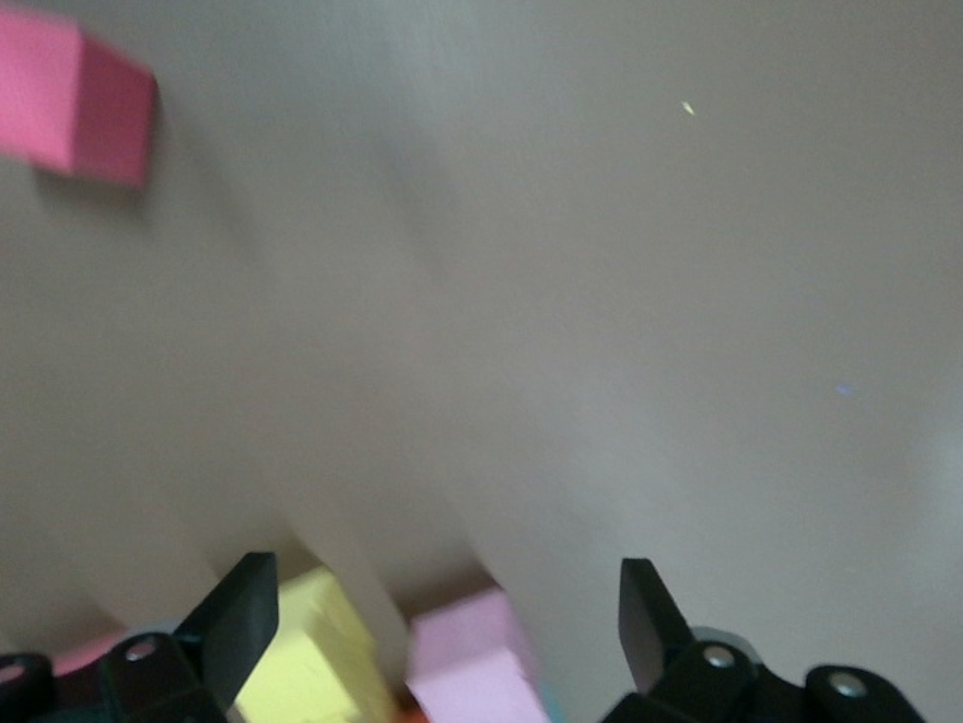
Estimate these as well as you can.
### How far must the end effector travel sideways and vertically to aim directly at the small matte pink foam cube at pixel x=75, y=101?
That's 0.173 m left and 0.172 m up.

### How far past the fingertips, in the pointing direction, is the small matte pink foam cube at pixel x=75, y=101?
0.109 m more.

